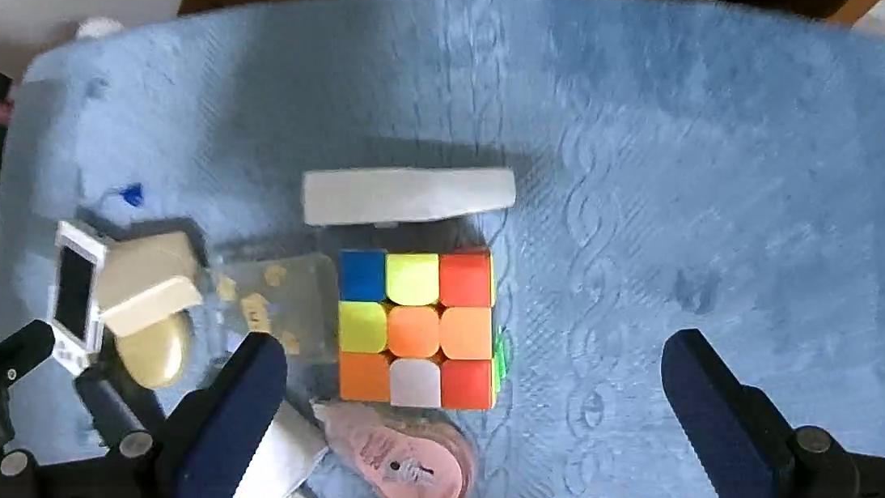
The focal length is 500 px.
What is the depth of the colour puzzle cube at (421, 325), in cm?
17.0
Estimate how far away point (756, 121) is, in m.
0.208
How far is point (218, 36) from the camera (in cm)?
24.6
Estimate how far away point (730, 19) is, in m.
0.217
